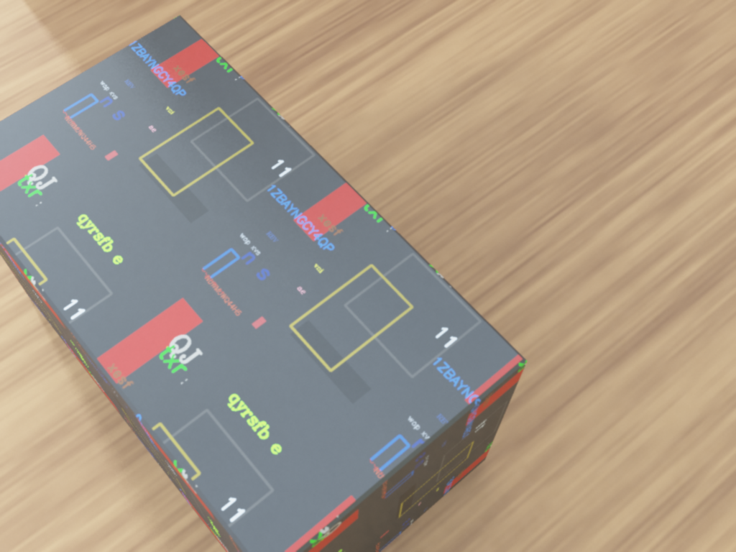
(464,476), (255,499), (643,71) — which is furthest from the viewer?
(643,71)

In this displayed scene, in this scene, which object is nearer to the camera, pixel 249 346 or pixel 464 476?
pixel 249 346

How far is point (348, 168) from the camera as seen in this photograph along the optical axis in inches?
11.87

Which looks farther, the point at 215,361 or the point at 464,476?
the point at 464,476

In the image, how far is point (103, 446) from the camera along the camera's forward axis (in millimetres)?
258

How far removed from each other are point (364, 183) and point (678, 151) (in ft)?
0.335

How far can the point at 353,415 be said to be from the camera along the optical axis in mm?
189

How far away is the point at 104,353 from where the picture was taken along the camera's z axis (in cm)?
19.4

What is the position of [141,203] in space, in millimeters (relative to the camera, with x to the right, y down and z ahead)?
(-50, -16, 211)

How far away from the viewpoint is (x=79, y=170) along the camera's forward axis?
215mm

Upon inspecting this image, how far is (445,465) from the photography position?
0.717 feet

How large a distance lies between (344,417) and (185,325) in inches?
1.53

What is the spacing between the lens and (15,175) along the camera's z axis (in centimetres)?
21.4

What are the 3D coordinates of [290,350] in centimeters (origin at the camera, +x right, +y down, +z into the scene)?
(-1.6, 1.5, 19.5)

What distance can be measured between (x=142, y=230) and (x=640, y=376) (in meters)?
0.147

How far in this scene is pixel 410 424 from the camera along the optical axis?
7.41 inches

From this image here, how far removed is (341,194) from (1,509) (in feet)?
0.414

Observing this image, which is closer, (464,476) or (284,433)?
(284,433)

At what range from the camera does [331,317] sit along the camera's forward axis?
0.199 m

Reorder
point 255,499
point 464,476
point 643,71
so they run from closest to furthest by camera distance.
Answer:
point 255,499, point 464,476, point 643,71

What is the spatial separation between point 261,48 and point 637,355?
0.160m

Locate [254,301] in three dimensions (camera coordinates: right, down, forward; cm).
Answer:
(-2.4, 0.5, 20.0)

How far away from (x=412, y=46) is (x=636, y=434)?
0.492ft
